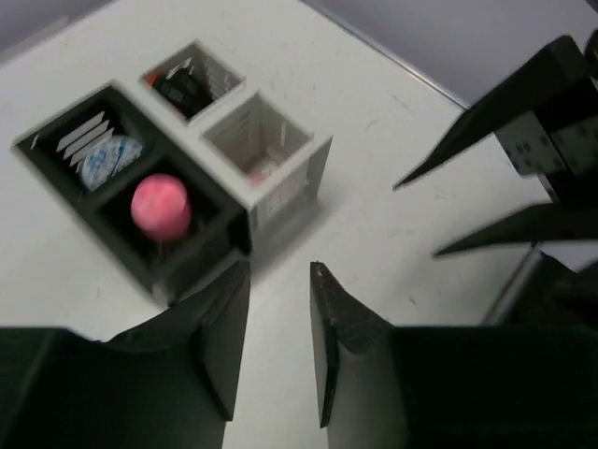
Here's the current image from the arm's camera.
* **estimated width of the pink cap at (161, 210) (centimetres):** 4.4
* **the pink cap at (161, 210) depth estimate (centimetres):** 27.6
